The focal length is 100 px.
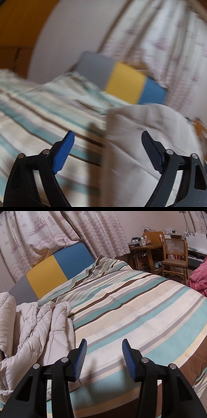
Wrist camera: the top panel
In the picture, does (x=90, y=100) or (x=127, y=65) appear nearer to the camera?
(x=90, y=100)

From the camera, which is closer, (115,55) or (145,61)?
(145,61)

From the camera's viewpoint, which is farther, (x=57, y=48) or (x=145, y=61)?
(x=57, y=48)

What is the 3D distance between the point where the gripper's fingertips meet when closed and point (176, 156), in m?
0.091

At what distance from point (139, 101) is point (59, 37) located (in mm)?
1404

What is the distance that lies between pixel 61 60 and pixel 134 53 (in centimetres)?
98.2

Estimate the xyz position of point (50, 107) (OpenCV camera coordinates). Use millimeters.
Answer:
(-210, 16, 353)

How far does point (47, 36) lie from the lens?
107.5 centimetres

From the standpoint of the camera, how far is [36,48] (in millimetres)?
1140

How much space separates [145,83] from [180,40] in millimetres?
905

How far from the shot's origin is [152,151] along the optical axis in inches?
3.00

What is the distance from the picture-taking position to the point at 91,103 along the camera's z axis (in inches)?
22.79

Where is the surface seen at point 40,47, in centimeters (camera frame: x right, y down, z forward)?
(-100.6, -88.3, 113.7)

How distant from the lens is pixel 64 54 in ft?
3.899

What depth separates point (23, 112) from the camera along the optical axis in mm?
252

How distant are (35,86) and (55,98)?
6.28 inches

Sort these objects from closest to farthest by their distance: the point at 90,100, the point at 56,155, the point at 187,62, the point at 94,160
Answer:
the point at 56,155 < the point at 94,160 < the point at 90,100 < the point at 187,62

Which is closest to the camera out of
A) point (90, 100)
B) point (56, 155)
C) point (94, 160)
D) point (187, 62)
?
point (56, 155)

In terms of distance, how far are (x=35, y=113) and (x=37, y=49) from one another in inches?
59.39

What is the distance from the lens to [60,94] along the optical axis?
471 mm

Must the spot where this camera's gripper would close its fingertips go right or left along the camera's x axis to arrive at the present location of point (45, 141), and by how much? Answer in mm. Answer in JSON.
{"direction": "left", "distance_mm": 155}

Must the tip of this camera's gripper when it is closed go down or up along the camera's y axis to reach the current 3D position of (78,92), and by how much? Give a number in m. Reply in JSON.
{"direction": "up", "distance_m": 0.122}

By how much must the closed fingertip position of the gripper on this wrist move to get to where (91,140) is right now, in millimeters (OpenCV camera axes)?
(-46, 83, 180)

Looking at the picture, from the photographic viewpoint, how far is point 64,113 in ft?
1.192

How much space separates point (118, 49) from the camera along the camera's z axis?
1071mm

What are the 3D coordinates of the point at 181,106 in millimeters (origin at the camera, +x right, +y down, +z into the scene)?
(1194, 37, 1182)

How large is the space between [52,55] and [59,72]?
0.306 m
